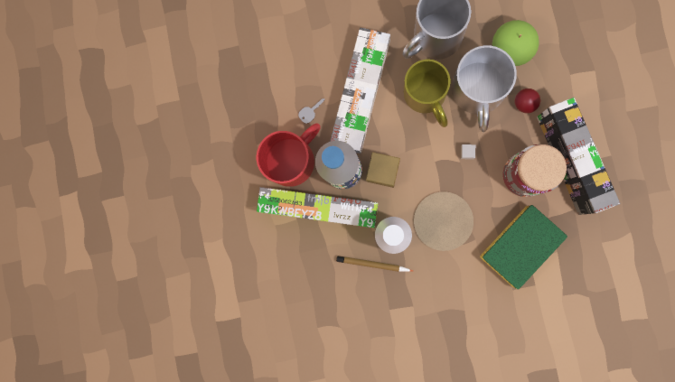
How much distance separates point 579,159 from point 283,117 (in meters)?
0.473

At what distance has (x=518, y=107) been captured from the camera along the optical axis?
1.020 m

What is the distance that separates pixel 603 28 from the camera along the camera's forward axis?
104.1cm

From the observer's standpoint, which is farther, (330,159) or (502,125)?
(502,125)

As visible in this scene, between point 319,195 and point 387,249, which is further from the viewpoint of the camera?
point 319,195

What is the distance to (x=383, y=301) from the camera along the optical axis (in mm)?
1043

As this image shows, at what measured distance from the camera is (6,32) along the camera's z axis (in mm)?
1129

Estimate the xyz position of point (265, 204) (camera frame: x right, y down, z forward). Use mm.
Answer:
(-117, 22, 1033)

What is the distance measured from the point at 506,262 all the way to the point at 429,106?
27.0 cm

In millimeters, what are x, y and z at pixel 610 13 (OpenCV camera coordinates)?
(443, -288, 1042)

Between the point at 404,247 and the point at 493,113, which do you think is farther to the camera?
the point at 493,113

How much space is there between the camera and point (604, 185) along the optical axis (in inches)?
37.01

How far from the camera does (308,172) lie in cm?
103.7

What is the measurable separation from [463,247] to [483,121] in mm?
209

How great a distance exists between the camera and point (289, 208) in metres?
1.029

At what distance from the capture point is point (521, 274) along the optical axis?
992 millimetres

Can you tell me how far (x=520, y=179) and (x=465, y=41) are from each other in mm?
271
